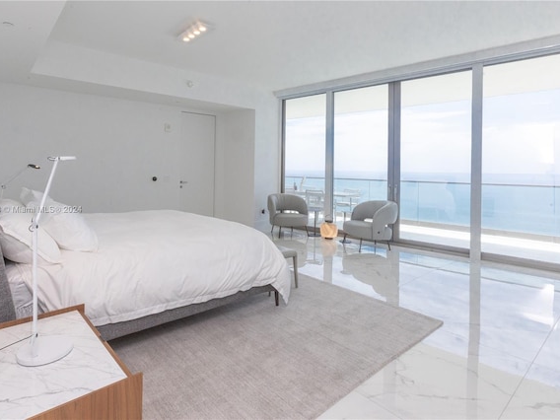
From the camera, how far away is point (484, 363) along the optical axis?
225cm

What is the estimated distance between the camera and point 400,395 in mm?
1914

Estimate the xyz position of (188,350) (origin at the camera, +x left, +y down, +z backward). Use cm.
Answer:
(60, 93, -233)

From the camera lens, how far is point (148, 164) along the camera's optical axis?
5.82 m

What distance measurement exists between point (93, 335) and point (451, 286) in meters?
3.43

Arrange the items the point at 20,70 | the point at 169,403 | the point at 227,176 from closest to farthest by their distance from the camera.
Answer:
1. the point at 169,403
2. the point at 20,70
3. the point at 227,176

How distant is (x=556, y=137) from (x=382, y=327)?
11.2 feet

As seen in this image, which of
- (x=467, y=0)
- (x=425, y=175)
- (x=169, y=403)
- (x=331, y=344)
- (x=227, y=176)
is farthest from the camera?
(x=227, y=176)

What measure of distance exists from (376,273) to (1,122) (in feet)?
16.4

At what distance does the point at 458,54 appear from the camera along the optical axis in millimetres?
4694

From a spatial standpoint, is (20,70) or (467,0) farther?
(20,70)

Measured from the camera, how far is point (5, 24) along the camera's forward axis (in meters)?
2.61

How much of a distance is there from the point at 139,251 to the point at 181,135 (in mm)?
4422

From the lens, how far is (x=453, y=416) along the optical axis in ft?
5.75

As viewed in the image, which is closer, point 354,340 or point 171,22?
point 354,340

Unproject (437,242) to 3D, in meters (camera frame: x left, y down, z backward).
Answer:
(-2.34, 0.48, -5.36)

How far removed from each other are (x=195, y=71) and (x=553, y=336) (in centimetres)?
535

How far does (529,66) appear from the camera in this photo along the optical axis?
14.6 feet

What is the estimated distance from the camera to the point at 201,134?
21.9 ft

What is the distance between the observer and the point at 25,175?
15.4ft

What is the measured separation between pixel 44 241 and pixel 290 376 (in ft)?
5.33

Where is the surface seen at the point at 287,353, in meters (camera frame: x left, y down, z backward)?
(-0.05, 0.94, -2.32)

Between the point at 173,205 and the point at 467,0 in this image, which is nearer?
the point at 467,0
